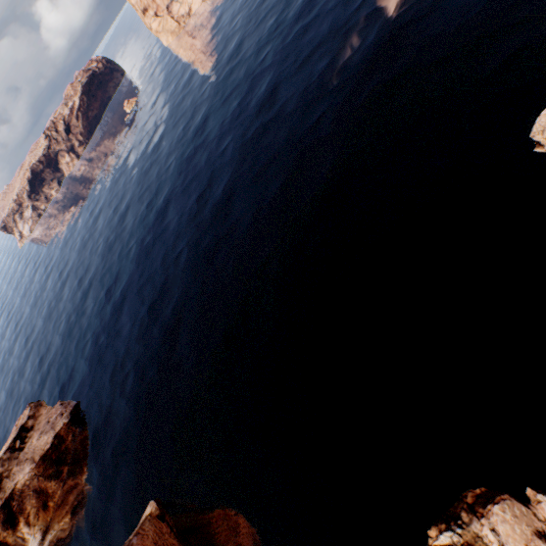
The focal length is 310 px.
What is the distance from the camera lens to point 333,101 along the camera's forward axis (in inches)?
1597

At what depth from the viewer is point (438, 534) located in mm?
16846

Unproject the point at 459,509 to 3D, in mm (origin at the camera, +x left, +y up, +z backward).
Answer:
(-10426, -13250, -16931)

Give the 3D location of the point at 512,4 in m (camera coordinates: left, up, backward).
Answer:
(-21.80, 24.44, -29.01)

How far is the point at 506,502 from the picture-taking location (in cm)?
1562

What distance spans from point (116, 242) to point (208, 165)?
102 ft

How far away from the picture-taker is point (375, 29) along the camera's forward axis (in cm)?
4085

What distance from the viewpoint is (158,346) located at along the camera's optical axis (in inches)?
1740

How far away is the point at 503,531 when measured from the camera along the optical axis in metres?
15.1

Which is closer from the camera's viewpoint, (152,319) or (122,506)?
(122,506)

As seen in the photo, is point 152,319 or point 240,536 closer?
point 240,536

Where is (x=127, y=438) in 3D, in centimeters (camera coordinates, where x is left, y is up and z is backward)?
(1879, -2148, -4027)

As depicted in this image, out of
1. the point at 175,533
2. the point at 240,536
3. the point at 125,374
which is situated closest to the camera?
the point at 240,536

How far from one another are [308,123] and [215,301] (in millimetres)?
26547

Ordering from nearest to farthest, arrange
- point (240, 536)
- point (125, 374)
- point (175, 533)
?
point (240, 536) < point (175, 533) < point (125, 374)

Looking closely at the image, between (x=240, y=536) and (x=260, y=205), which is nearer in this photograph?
(x=240, y=536)

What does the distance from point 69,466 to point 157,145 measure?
69707 mm

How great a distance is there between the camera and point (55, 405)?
58640 mm

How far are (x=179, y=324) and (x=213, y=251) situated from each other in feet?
36.7

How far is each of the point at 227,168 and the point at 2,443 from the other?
7708 cm

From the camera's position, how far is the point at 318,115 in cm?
4158

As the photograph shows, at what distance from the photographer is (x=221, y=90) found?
6719cm

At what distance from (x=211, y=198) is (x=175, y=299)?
681 inches
